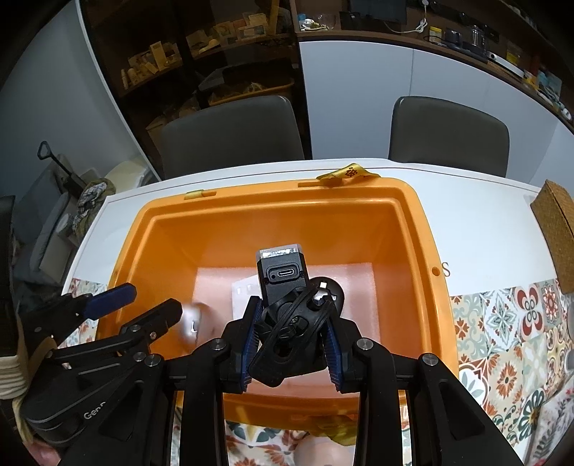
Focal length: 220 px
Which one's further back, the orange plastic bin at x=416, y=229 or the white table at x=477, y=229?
The white table is more distant.
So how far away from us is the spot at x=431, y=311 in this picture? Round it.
Roughly 5 in from the viewpoint.
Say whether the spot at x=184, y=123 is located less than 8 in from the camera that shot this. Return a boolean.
false
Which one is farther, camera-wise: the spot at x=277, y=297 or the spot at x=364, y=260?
The spot at x=364, y=260, by depth.
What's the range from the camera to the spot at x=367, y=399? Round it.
The spot at x=367, y=399 sits about 2 in away.
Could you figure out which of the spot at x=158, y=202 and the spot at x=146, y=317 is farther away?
The farther one is the spot at x=158, y=202.
